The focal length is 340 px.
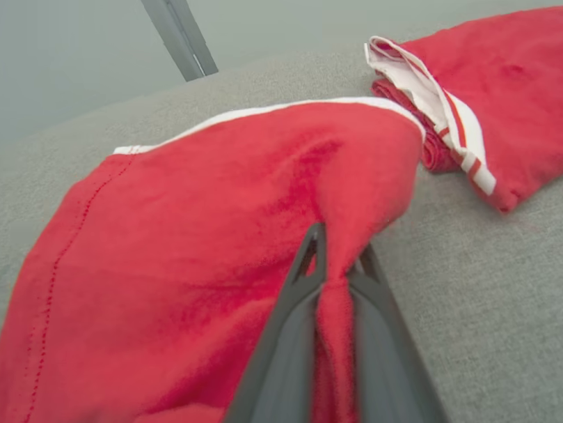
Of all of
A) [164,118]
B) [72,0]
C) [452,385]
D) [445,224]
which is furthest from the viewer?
[72,0]

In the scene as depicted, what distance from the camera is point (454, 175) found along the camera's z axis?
7.41 inches

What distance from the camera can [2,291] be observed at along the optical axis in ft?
0.80

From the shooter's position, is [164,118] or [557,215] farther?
[164,118]

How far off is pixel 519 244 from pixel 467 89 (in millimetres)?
112

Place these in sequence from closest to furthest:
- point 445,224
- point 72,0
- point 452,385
point 452,385 → point 445,224 → point 72,0

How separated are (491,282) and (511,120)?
0.312 ft

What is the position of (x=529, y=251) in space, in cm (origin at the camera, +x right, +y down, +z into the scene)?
(11.7, 1.9, 14.9)

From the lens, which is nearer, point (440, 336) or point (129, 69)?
point (440, 336)

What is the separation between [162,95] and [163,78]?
36.0 cm

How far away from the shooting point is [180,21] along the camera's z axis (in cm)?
63.5

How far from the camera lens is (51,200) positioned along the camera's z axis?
29.7 cm

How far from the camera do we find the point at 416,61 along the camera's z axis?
213 mm

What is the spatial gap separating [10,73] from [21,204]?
0.53 m

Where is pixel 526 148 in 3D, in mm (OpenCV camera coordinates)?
(123, -32, 159)

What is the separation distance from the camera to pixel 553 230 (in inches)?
5.96

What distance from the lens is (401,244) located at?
172 mm

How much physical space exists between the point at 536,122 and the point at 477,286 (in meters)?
0.10

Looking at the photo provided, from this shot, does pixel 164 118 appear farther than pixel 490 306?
Yes

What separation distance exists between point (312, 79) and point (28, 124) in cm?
71.1

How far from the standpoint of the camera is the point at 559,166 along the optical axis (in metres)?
0.16

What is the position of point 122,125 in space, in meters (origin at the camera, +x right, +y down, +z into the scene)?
(-0.158, -0.086, 0.359)

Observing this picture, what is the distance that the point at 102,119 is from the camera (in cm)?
38.7
